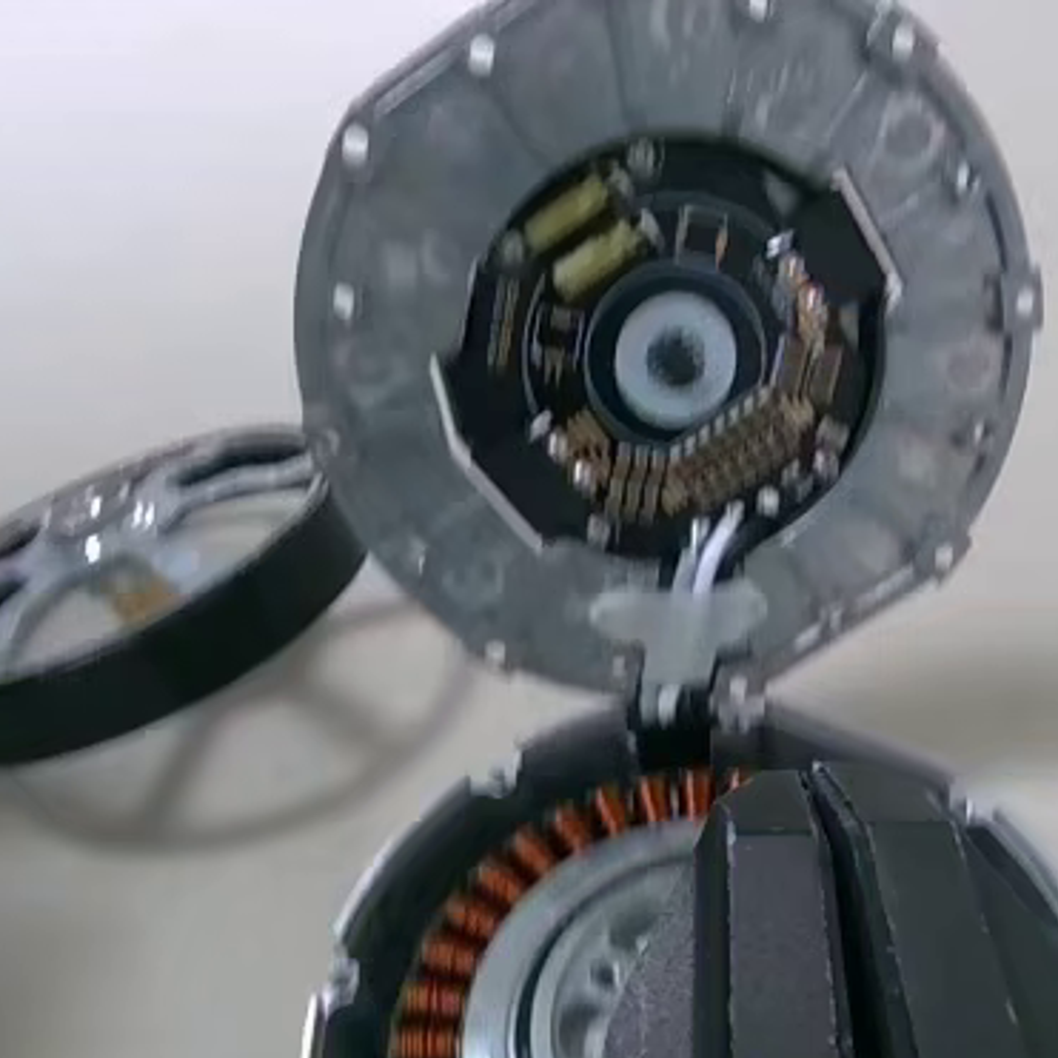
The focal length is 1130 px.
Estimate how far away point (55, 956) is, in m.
0.180
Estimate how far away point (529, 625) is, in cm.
15.2
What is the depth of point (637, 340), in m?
0.142
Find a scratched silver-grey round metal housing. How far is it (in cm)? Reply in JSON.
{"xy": [836, 86], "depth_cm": 12.8}
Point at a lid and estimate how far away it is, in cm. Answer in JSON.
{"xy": [671, 292], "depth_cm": 14.0}
